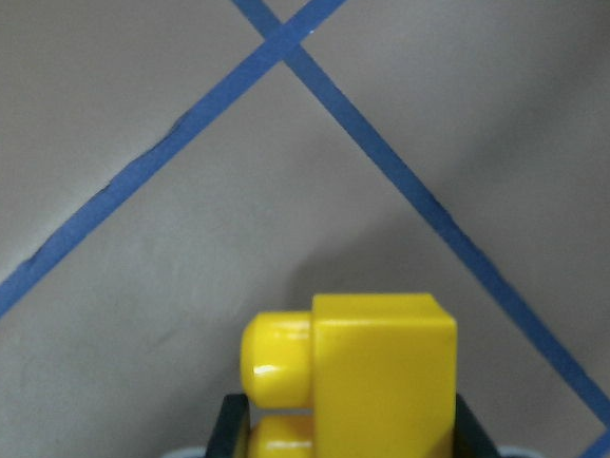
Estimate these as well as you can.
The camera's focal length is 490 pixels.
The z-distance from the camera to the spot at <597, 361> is 0.239 meters.
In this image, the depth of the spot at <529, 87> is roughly 0.240 meters.
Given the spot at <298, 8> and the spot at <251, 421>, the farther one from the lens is the spot at <298, 8>.
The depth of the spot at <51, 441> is 0.223 meters.
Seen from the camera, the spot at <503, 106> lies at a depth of 0.240 meters.
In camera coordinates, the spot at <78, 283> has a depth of 0.223 meters.
